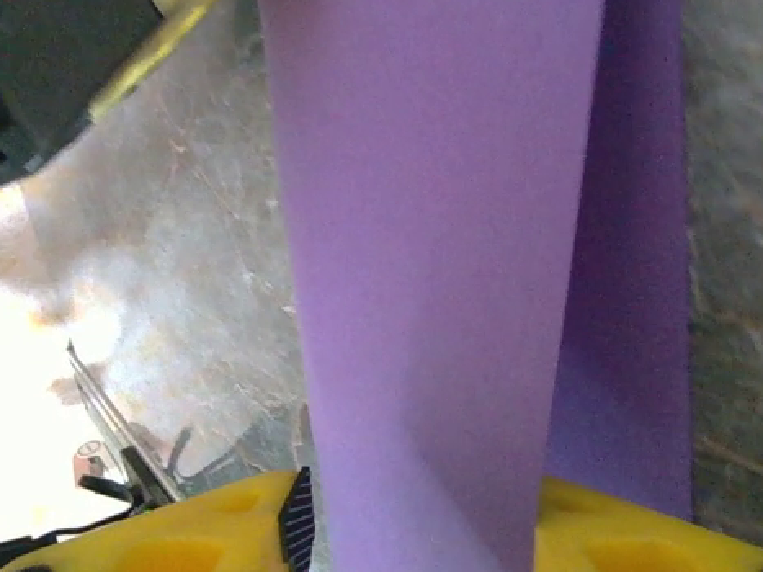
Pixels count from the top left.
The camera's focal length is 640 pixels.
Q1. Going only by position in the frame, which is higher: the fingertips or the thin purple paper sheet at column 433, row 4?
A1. The thin purple paper sheet at column 433, row 4

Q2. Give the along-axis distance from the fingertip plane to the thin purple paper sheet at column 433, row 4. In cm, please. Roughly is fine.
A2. ~3 centimetres

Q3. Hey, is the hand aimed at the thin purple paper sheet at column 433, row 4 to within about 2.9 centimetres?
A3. No

